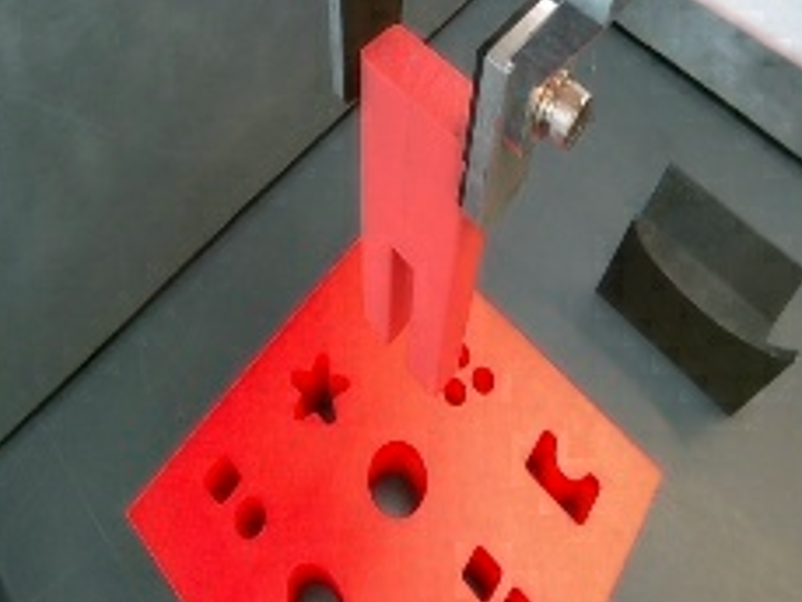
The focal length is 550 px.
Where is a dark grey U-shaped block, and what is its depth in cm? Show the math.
Location: (702, 278)
Edges: (661, 351), (757, 231)
Span in pixels = sqrt((757 - 661)^2 + (351 - 231)^2) = 154 px
Real span ≈ 11.5 cm
Distance = focal length * real span / span in pixels = 550 * 11.5 / 154 = 41.1 cm
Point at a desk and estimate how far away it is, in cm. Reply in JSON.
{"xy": [740, 540], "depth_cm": 36.8}
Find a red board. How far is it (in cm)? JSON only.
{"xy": [408, 470], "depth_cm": 35.5}
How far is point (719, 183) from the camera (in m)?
0.503
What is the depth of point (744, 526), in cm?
37.3
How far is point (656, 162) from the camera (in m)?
0.511
